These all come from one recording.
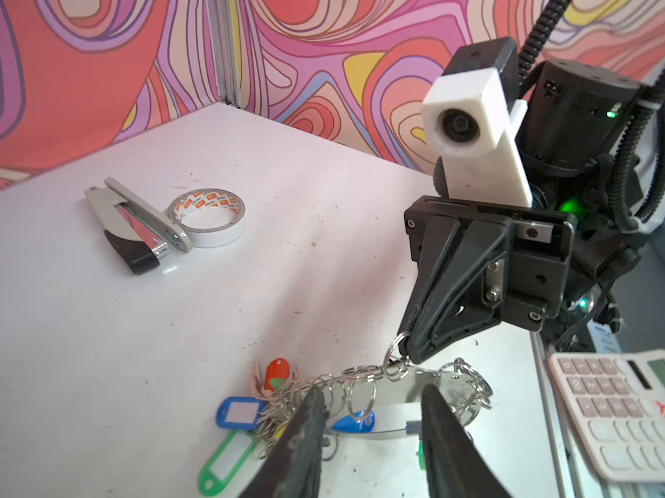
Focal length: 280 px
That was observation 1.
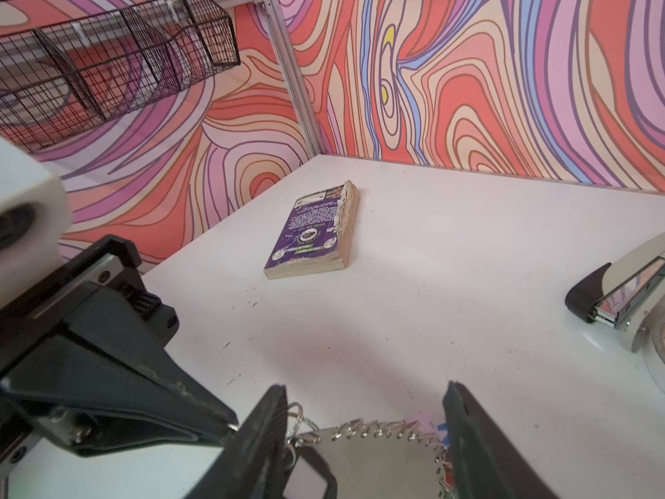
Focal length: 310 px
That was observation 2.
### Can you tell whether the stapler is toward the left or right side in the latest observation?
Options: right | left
right

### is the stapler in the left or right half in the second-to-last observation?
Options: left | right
left

